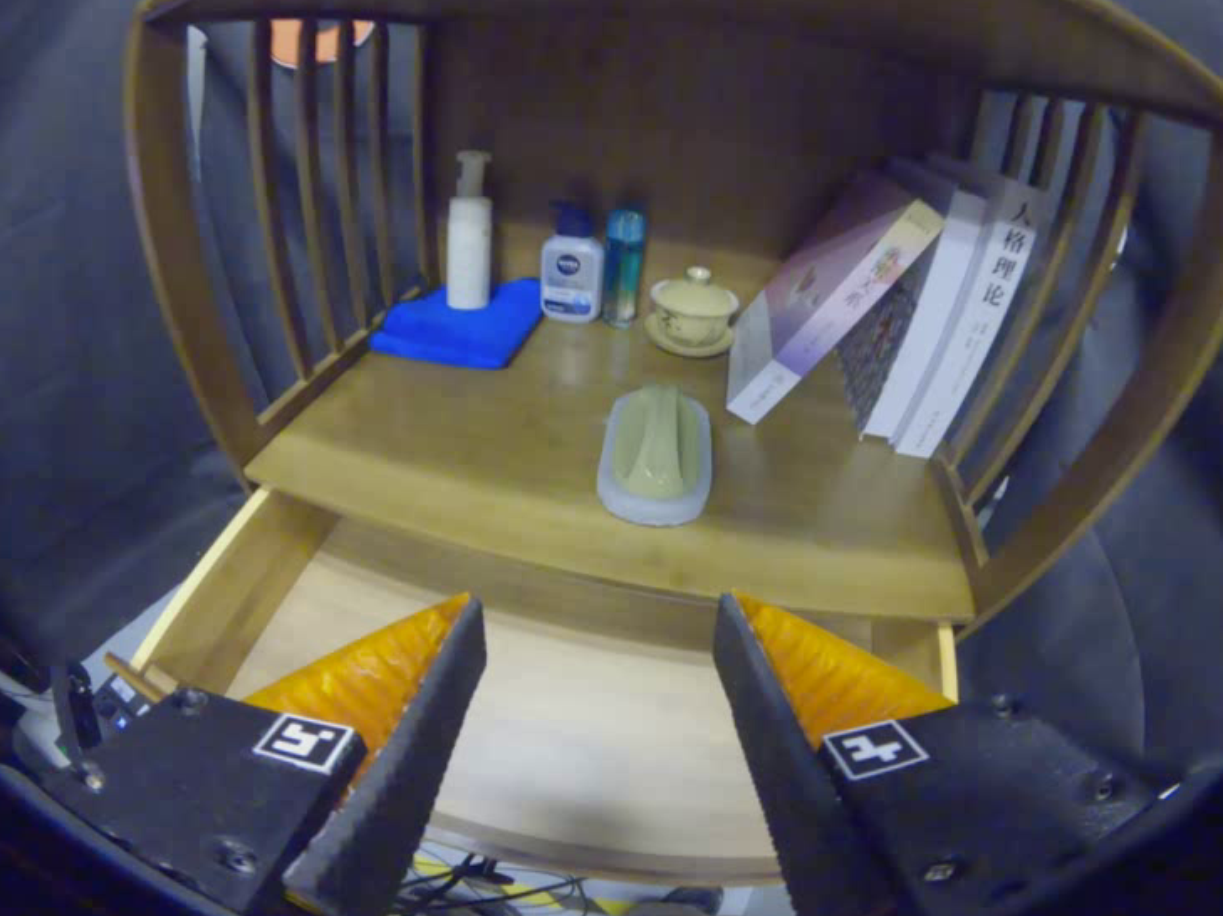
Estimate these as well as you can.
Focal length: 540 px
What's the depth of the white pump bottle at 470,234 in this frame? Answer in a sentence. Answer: Relative to the camera, the white pump bottle at 470,234 sits at a depth of 50.5cm.
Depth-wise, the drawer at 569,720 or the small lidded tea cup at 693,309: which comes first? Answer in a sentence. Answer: Measured from the camera, the closer of the drawer at 569,720 and the small lidded tea cup at 693,309 is the drawer.
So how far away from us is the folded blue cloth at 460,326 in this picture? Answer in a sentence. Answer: The camera sees the folded blue cloth at 460,326 at a depth of 49.0cm.
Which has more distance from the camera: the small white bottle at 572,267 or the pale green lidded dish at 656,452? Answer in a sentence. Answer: Measured from the camera, the farther of the pale green lidded dish at 656,452 and the small white bottle at 572,267 is the small white bottle.
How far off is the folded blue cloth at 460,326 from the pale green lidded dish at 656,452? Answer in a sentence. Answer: The Euclidean distance from the pale green lidded dish at 656,452 to the folded blue cloth at 460,326 measures 26.2cm.
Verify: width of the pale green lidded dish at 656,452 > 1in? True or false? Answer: true
